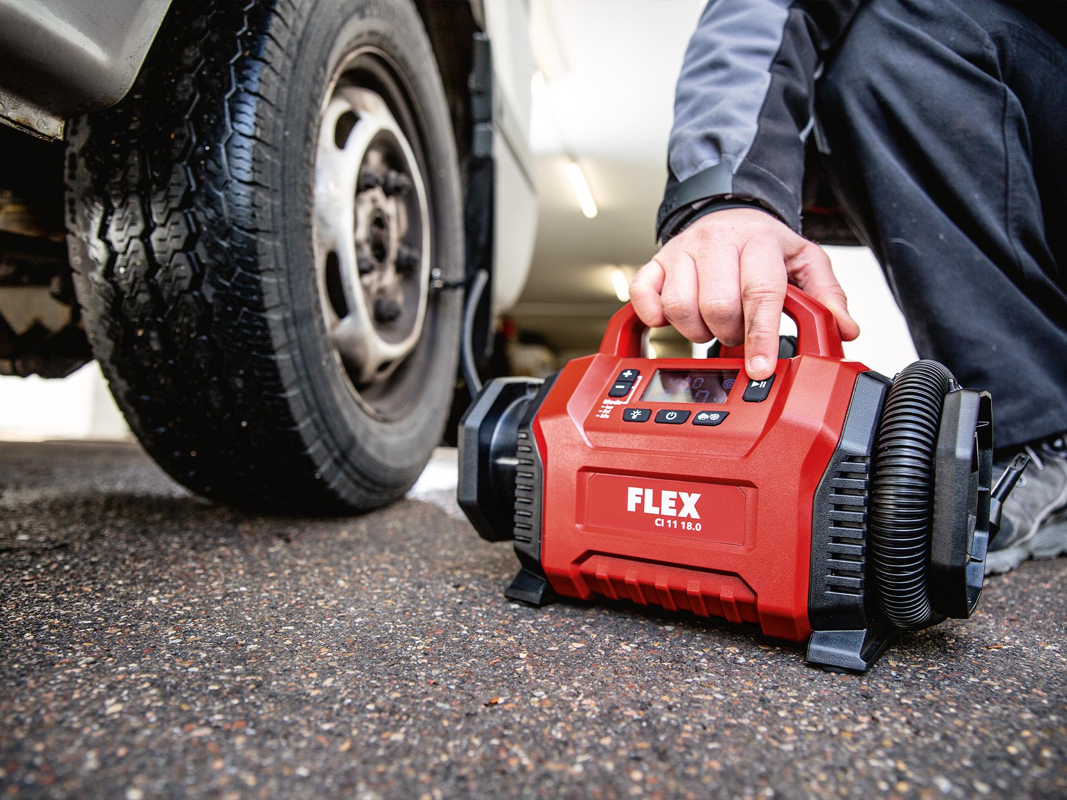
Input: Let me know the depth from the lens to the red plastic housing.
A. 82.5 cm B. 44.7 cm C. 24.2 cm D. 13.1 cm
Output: B
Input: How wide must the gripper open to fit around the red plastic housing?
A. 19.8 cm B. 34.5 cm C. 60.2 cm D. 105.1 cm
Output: A
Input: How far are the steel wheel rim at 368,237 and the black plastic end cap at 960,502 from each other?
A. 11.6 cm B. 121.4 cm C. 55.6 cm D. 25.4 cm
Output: C
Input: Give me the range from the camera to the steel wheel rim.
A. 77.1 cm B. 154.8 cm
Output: A
